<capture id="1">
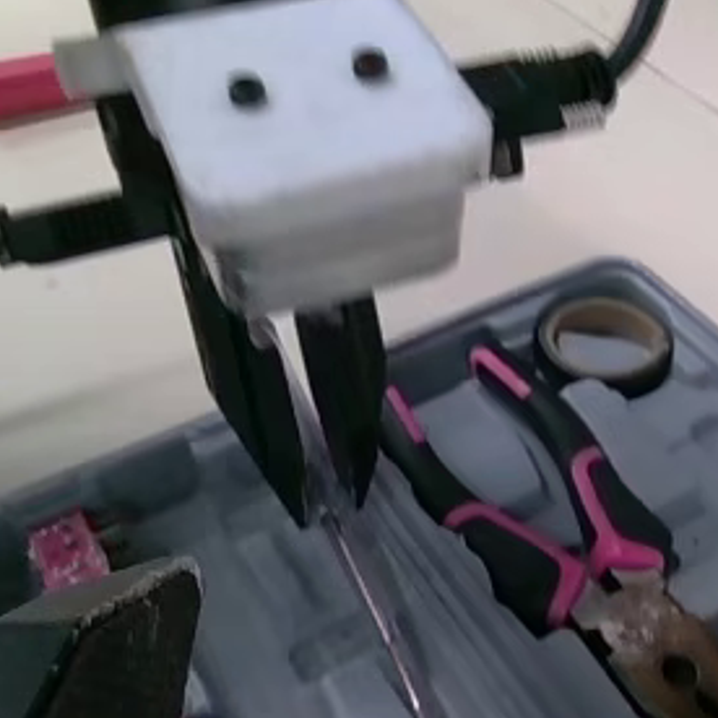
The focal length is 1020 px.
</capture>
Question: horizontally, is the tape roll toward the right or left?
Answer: right

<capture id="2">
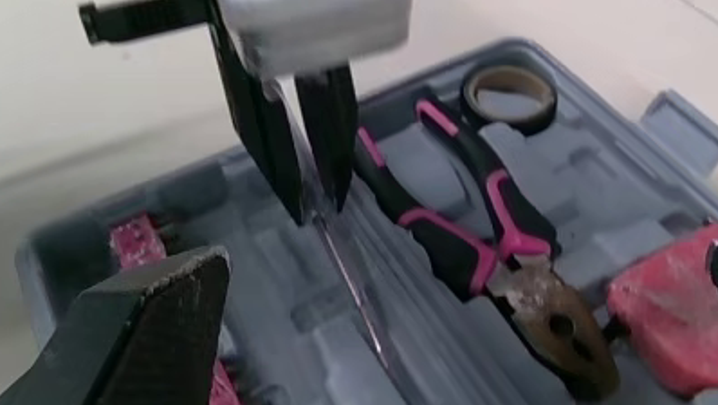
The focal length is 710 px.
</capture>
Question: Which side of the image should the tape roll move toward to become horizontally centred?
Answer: left

